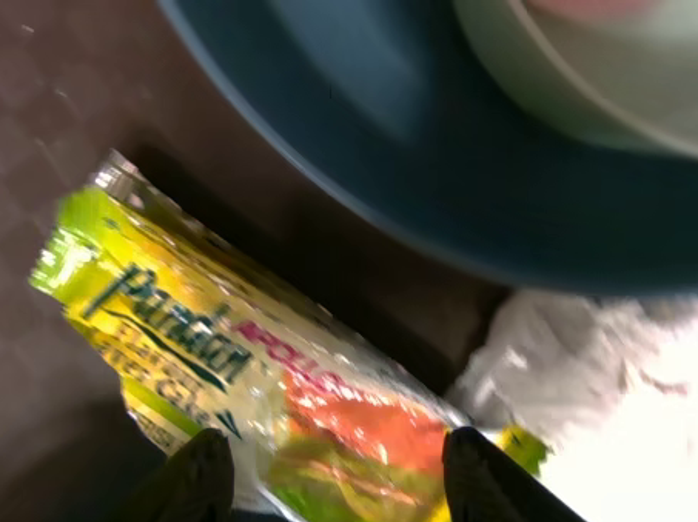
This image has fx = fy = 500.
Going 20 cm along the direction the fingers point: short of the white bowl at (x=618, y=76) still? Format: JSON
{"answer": false}
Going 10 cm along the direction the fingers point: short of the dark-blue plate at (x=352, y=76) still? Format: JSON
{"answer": false}
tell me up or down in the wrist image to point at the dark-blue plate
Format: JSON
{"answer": "up"}
